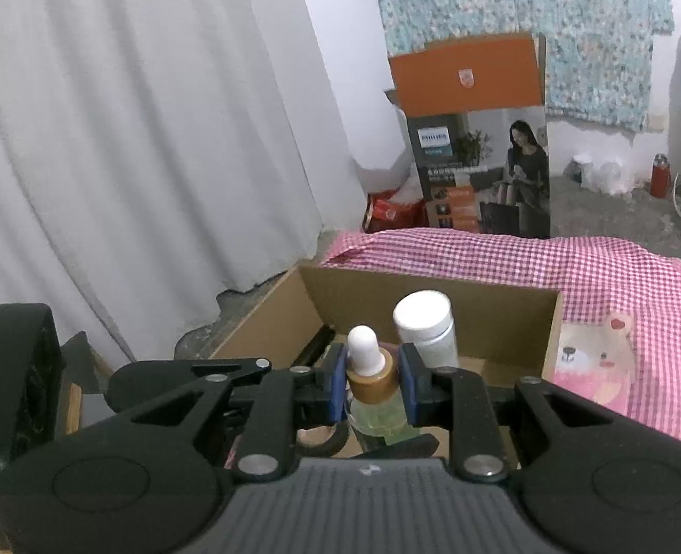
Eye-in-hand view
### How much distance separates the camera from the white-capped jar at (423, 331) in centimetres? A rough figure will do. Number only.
34

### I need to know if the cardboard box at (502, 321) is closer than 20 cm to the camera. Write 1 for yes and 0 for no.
0

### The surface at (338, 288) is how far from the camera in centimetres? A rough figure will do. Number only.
47

